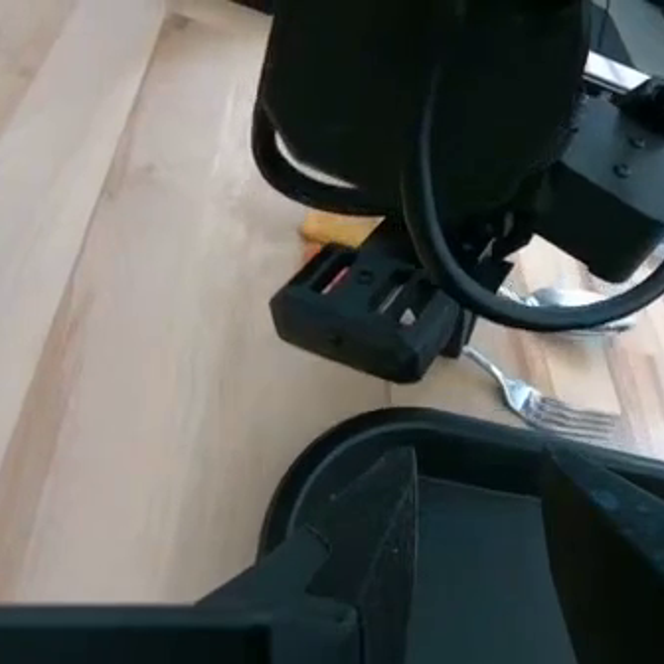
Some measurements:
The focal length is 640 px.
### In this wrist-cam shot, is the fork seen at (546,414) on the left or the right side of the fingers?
right

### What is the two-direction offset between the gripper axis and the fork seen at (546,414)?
5.0 cm to the right; 8.2 cm down

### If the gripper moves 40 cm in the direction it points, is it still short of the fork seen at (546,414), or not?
no

